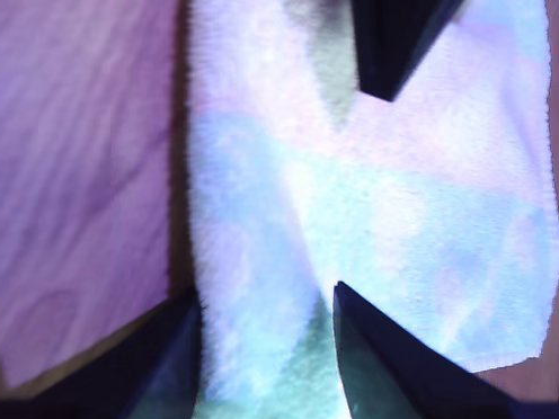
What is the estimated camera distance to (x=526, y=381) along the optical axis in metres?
0.28

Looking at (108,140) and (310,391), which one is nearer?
(108,140)

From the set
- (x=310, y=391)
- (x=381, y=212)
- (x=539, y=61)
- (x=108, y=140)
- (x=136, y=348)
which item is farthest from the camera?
(x=539, y=61)

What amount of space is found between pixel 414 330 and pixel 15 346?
0.14m

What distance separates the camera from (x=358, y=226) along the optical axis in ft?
0.56

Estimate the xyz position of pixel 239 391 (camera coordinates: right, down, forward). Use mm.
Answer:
(-10, 44, 124)

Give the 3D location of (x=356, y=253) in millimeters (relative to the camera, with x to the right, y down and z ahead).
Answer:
(25, 15, 168)

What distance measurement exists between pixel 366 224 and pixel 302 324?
47 mm

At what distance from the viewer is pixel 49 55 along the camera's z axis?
0.11m

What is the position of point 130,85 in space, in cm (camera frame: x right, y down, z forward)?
(-3.5, -3.0, 11.9)

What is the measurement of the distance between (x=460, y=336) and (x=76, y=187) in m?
0.17

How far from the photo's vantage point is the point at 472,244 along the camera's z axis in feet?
0.73

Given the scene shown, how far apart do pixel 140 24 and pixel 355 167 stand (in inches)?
3.20

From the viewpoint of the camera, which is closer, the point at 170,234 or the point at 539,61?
the point at 170,234

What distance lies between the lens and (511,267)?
0.24 meters

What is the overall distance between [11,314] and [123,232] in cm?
2.8

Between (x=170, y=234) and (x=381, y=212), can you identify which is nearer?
(x=170, y=234)

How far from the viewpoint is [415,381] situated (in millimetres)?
86

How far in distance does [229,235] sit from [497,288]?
6.29 inches

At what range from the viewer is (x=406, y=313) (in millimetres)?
187

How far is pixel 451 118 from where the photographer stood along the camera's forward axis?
8.02 inches

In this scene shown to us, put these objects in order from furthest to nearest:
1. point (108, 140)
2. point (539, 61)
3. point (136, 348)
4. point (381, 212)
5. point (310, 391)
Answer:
point (539, 61), point (381, 212), point (310, 391), point (108, 140), point (136, 348)

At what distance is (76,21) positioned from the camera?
0.360ft
